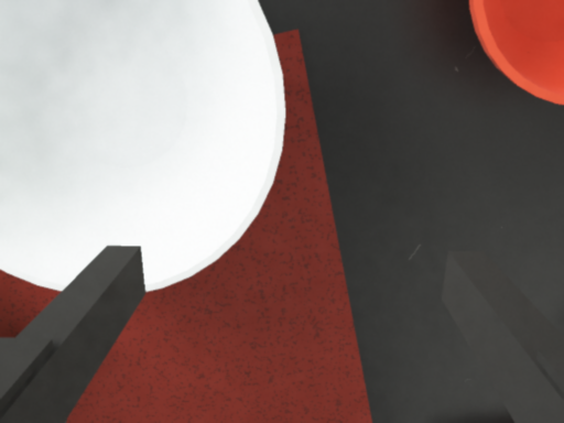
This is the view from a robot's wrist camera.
Do you think point (531,109) or point (506,73) is closer to the camera? Answer in a sentence. I'd say point (506,73).
Say the depth of point (115,213). Report lengths in cm. Tell me briefly. Around 20.6 centimetres.
Depth of the bowl at (133,132) from the viewer? Report lengths in cm. Tell me briefly. 20.2 centimetres.
